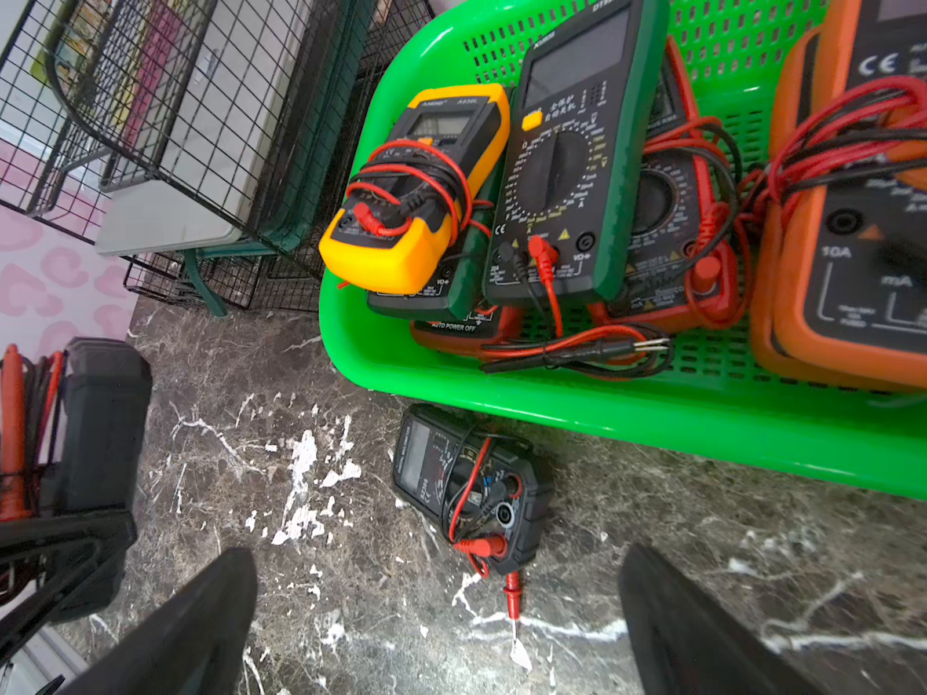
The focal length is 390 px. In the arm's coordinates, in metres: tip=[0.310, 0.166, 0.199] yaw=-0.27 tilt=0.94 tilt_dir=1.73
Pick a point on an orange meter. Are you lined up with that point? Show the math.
Orange meter: at (867, 319)
Spot straight below the gripper: (583, 534)
Error right in the image ≈ 0.121 m
Error up in the image ≈ 0.072 m
Image right, in the arm's axes = (cos(yaw), sin(yaw)) = (cos(-0.27), sin(-0.27)) = (0.964, -0.267)
Image up, in the arm's axes = (-sin(yaw), cos(yaw)) = (0.267, 0.964)
Move = error right × image right + error up × image up = 0.121 × (0.964, -0.267) + 0.072 × (0.267, 0.964) = (0.136, 0.037) m
Target = tip + move = (0.310, 0.166) + (0.136, 0.037) = (0.446, 0.203) m
Length of the move = √(0.136² + 0.037²) = 0.141 m
Lined up (within 0.02 m)? 0.141 ≥ 0.02, so no
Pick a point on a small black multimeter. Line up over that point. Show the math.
Small black multimeter: at (592, 66)
Spot straight below the gripper: (583, 534)
Error right in the image ≈ 0.052 m
Error up in the image ≈ 0.229 m
Image right, in the arm's axes = (cos(yaw), sin(yaw)) = (cos(-0.27), sin(-0.27)) = (0.964, -0.267)
Image up, in the arm's axes = (-sin(yaw), cos(yaw)) = (0.267, 0.964)
Move = error right × image right + error up × image up = 0.052 × (0.964, -0.267) + 0.229 × (0.267, 0.964) = (0.111, 0.207) m
Target = tip + move = (0.310, 0.166) + (0.111, 0.207) = (0.421, 0.373) m
Length of the move = √(0.111² + 0.207²) = 0.235 m
Lined up before the move (within 0.02 m)? 0.235 ≥ 0.02, so no
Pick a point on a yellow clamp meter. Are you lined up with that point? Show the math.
Yellow clamp meter: at (403, 215)
Spot straight below the gripper: (583, 534)
Error right in the image ≈ -0.043 m
Error up in the image ≈ 0.142 m
Image right, in the arm's axes = (cos(yaw), sin(yaw)) = (cos(-0.27), sin(-0.27)) = (0.964, -0.267)
Image up, in the arm's axes = (-sin(yaw), cos(yaw)) = (0.267, 0.964)
Move = error right × image right + error up × image up = -0.043 × (0.964, -0.267) + 0.142 × (0.267, 0.964) = (-0.004, 0.148) m
Target = tip + move = (0.310, 0.166) + (-0.004, 0.148) = (0.306, 0.314) m
Length of the move = √((-0.004)² + 0.148²) = 0.148 m
Lined up (within 0.02 m)? 0.148 ≥ 0.02, so no
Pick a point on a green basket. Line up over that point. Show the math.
Green basket: at (739, 32)
Spot straight below the gripper: (583, 534)
Error right in the image ≈ 0.132 m
Error up in the image ≈ 0.266 m
Image right, in the arm's axes = (cos(yaw), sin(yaw)) = (cos(-0.27), sin(-0.27)) = (0.964, -0.267)
Image up, in the arm's axes = (-sin(yaw), cos(yaw)) = (0.267, 0.964)
Move = error right × image right + error up × image up = 0.132 × (0.964, -0.267) + 0.266 × (0.267, 0.964) = (0.198, 0.221) m
Target = tip + move = (0.310, 0.166) + (0.198, 0.221) = (0.508, 0.387) m
Length of the move = √(0.198² + 0.221²) = 0.297 m
Lined up before the move (within 0.02 m)? 0.297 ≥ 0.02, so no
